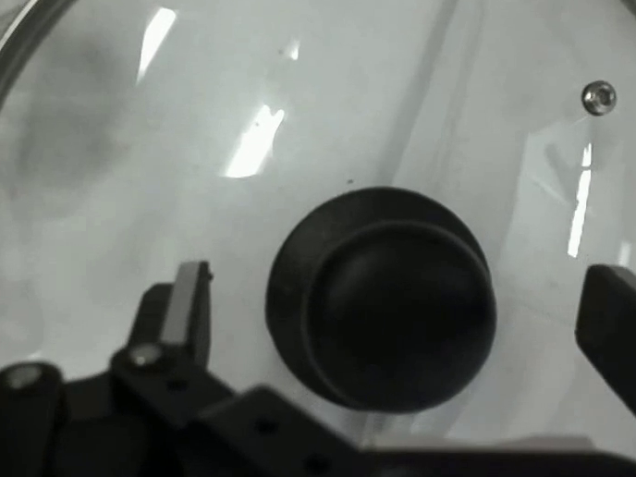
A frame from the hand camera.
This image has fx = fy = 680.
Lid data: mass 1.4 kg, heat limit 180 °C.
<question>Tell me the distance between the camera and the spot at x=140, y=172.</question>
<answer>20.1 cm</answer>
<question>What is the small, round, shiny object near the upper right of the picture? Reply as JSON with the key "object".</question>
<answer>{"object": "metal rivet or vent"}</answer>
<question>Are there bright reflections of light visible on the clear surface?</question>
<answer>Yes, there are.</answer>
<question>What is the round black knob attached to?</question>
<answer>The black knob is on a clear glass lid.</answer>
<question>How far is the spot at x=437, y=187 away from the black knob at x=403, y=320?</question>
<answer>5.5 cm</answer>
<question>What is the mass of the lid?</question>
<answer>The lid has a mass of 1.4 kg.</answer>
